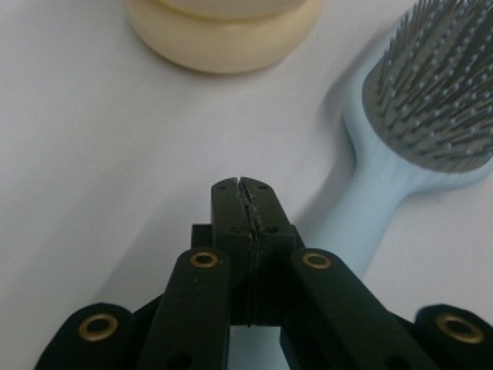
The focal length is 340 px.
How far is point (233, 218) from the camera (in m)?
0.085
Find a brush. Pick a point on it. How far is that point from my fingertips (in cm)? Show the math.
Where the fingertips would meet: at (237, 207), depth ~ 11.4 cm
Brush: at (439, 107), depth ~ 13.9 cm
Ahead = object depth - fingertip depth = 13.9 - 11.4 = 2.5 cm
Right of the fingertips ~ 8.7 cm
Down from the fingertips ~ -4.0 cm
Distance = sqrt(ahead**2 + right**2 + down**2) = sqrt(2.5**2 + 8.7**2 + (-4.0)**2) = 9.9 cm
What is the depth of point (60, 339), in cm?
5.4
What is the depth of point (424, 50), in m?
0.147
